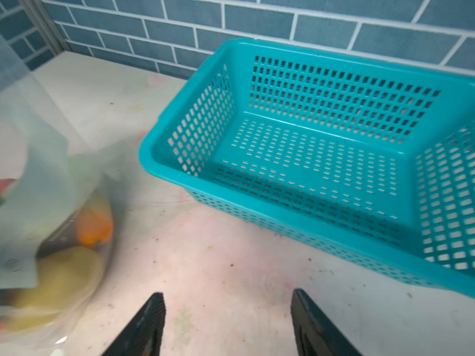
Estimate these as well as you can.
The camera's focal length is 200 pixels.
Query: Looking at this frame, how far are the fingertips from the teal perforated basket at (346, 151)? Tell me briefly.
Result: Estimated at 32.1 centimeters.
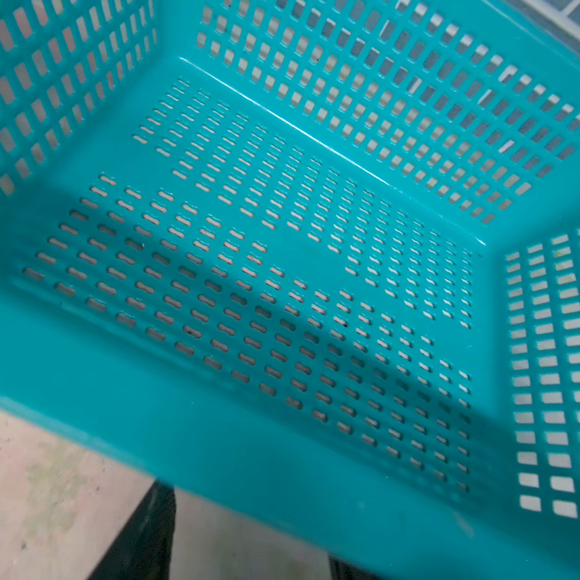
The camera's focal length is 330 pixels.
Query: Looking at this frame, how far are the fingertips from the teal perforated basket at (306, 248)? Tell me briefly.
Result: Estimated at 12.4 centimeters.
